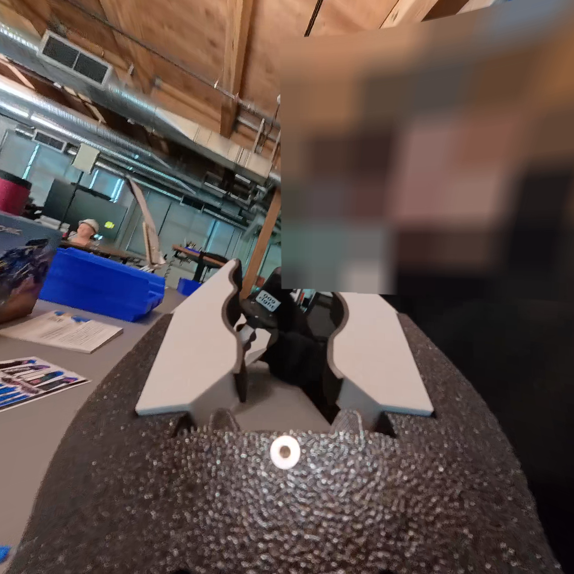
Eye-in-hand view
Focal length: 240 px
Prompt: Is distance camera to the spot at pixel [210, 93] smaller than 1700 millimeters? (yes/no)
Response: No.

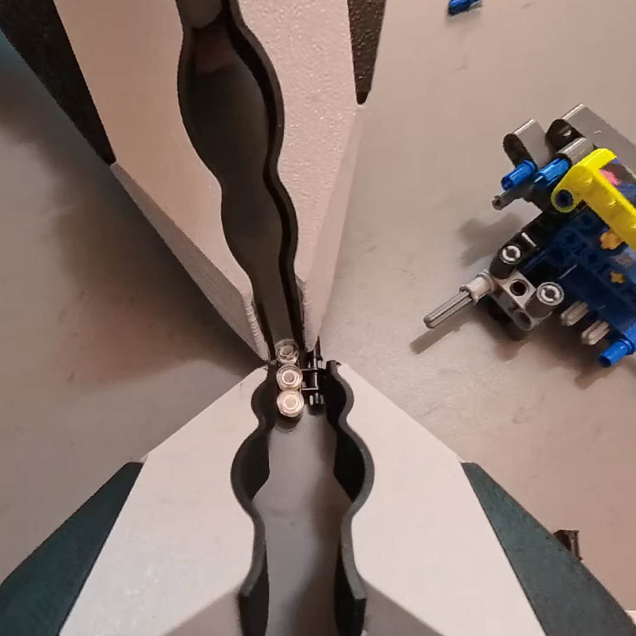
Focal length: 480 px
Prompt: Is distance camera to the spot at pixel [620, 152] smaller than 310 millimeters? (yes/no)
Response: Yes.

